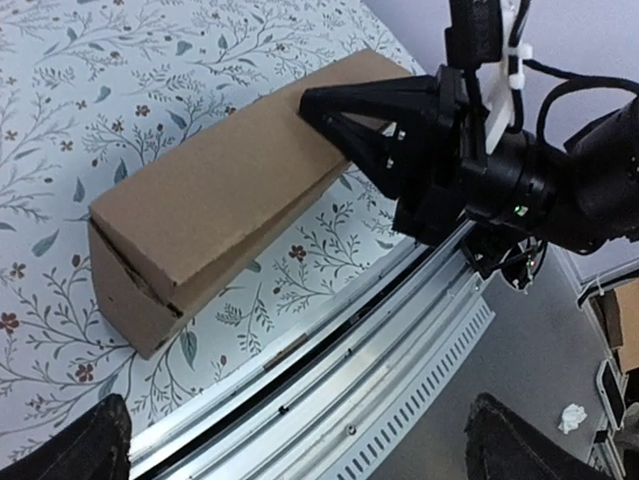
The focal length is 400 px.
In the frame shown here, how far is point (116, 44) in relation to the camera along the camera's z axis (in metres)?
0.395

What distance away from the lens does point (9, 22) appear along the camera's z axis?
32.9 cm

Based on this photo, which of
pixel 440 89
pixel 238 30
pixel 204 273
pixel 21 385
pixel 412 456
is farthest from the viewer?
pixel 238 30

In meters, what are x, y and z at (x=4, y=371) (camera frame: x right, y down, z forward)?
(-0.247, 0.109, 0.234)

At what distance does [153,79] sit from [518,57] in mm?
392

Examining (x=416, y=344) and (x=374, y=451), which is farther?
(x=416, y=344)

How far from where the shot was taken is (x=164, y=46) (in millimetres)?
428

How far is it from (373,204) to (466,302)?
0.183 m

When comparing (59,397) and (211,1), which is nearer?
(59,397)

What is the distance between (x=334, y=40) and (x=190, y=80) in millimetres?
287

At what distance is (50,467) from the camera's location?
2.42 inches

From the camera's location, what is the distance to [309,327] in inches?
15.16

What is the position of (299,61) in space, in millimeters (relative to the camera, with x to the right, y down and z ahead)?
(-27, -259, 536)

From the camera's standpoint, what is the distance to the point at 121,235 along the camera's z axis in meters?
0.147

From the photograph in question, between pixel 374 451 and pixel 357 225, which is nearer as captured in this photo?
pixel 374 451

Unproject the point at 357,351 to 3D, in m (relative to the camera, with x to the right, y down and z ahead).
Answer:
(0.040, 0.116, 0.402)

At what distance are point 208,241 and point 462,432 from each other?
0.418 m

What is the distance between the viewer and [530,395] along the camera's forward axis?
1.674 ft

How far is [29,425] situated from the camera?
22.9 cm

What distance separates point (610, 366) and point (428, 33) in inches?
31.14

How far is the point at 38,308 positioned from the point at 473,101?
34.8 centimetres

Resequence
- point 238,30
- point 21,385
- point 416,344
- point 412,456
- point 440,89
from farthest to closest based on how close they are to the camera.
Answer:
1. point 238,30
2. point 416,344
3. point 412,456
4. point 21,385
5. point 440,89

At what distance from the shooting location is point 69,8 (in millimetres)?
378
